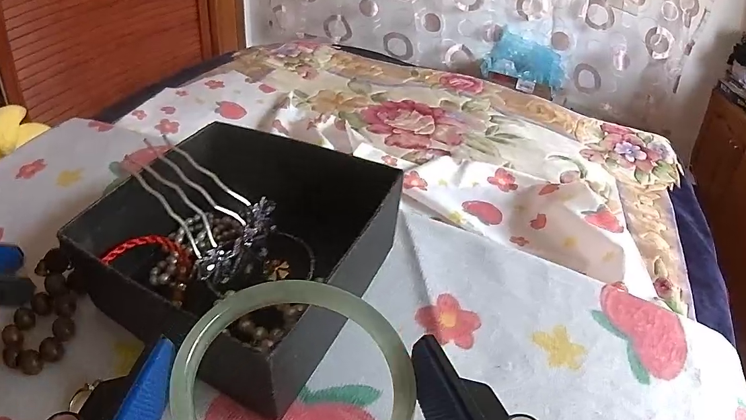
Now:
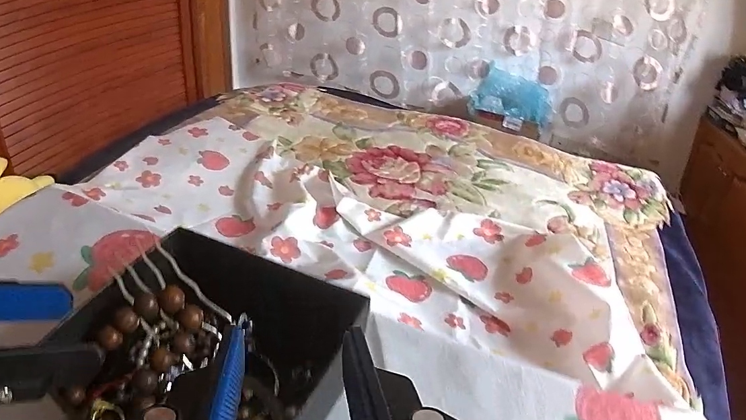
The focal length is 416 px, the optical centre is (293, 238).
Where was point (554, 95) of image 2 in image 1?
[567, 60]
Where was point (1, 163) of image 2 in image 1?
[20, 110]
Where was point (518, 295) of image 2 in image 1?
[532, 239]
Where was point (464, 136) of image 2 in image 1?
[478, 93]
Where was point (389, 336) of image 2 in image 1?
[416, 229]
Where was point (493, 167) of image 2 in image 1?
[506, 123]
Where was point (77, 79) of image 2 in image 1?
[94, 34]
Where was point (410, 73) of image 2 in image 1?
[424, 35]
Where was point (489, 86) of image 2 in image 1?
[502, 50]
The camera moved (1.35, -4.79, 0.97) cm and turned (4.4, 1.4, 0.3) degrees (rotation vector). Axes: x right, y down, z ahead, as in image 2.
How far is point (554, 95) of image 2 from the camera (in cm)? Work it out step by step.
Match in image 1: (567, 60)
Lens distortion: too large to triangulate
Depth ≈ 152.4 cm
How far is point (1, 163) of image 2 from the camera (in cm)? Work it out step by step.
Match in image 1: (20, 110)
Lens distortion: too large to triangulate
Depth ≈ 59.0 cm
